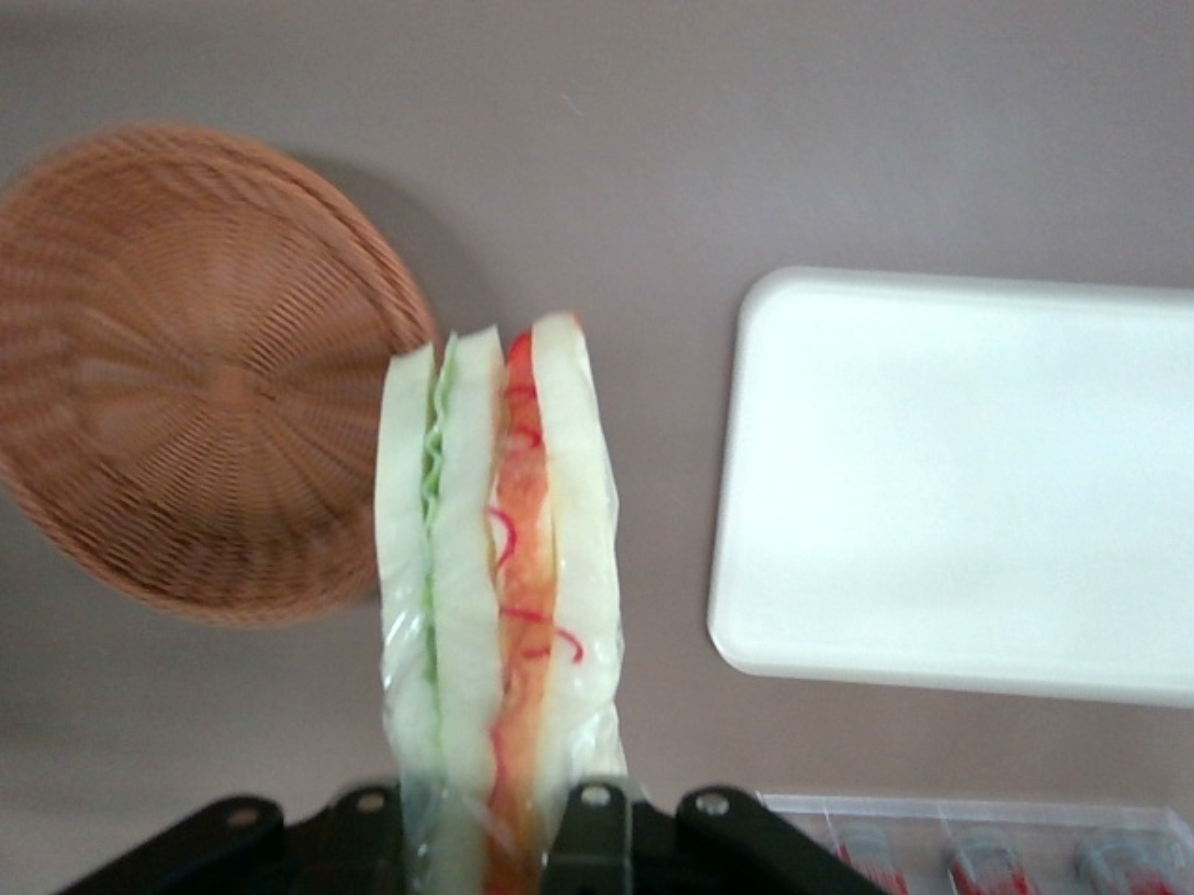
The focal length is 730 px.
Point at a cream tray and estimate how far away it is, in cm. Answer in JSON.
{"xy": [969, 485], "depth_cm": 46.7}
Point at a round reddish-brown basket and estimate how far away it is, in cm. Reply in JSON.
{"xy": [185, 373], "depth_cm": 45.6}
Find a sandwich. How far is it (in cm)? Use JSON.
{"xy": [497, 578], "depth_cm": 13.5}
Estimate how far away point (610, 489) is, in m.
0.161
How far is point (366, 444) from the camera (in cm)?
46.4
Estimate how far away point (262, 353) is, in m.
0.450
